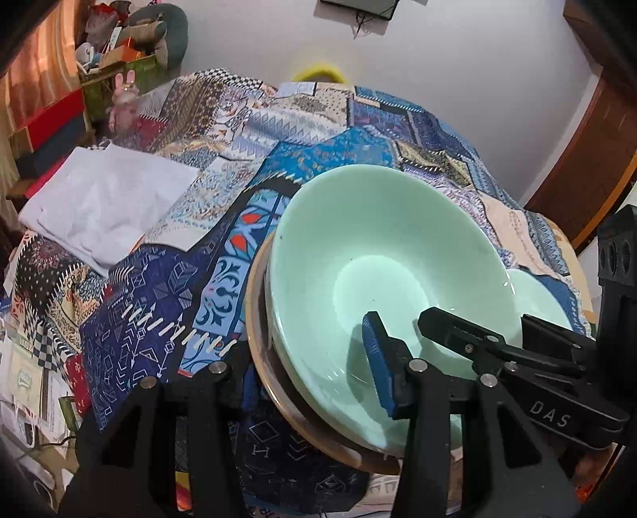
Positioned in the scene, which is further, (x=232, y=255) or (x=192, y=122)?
(x=192, y=122)

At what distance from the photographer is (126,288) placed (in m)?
0.145

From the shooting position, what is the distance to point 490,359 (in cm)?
8.2

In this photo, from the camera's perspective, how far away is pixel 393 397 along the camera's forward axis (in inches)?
2.56

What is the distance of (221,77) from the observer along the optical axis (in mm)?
585

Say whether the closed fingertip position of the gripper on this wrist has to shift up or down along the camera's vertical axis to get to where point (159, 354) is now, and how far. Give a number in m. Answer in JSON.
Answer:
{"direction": "down", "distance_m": 0.028}

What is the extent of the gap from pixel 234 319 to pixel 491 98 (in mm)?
1914

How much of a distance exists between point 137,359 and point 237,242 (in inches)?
4.72

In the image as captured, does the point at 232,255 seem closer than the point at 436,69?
Yes

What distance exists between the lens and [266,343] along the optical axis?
0.086 metres

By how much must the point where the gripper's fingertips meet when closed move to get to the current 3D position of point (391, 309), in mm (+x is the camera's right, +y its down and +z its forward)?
(43, -4, 7)

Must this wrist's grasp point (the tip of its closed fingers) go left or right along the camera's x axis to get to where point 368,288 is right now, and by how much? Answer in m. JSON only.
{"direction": "right", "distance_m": 0.029}

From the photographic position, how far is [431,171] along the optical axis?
382 mm

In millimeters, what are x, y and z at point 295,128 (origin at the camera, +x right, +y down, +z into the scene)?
(-50, -272, 463)

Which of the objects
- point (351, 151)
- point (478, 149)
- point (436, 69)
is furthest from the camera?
point (478, 149)

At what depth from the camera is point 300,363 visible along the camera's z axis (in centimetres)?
7.4

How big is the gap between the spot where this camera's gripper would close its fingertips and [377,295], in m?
0.037

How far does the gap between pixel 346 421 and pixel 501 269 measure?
13.3 centimetres

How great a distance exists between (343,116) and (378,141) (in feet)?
0.786

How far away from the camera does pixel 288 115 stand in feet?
1.477

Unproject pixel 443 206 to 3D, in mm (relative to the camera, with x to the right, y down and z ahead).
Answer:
(80, -33, 142)

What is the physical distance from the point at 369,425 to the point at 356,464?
0.017 meters

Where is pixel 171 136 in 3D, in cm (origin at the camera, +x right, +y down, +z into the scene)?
(-41.4, -34.0, 53.2)

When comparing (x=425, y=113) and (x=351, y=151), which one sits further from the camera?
(x=425, y=113)

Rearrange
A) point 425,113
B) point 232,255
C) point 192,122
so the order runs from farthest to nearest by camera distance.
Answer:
point 425,113 > point 192,122 > point 232,255

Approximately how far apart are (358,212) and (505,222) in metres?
0.374

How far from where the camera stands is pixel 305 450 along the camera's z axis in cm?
10.5
